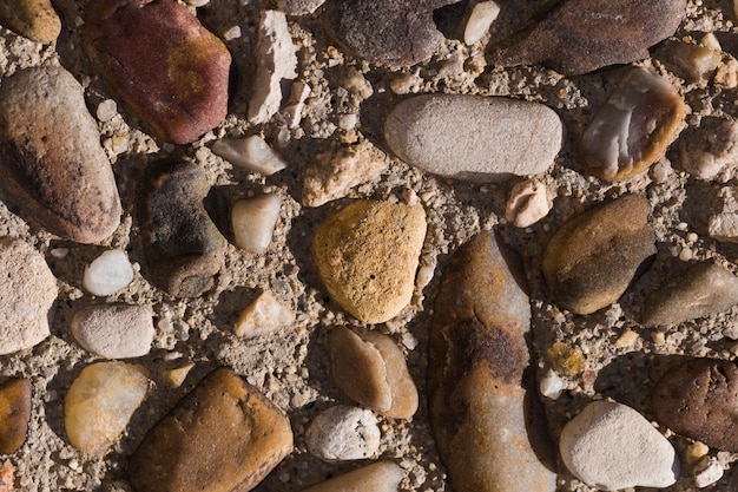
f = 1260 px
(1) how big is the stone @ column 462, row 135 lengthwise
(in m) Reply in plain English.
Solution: Maybe 0.03 m.
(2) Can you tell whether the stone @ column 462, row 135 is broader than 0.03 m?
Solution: No.
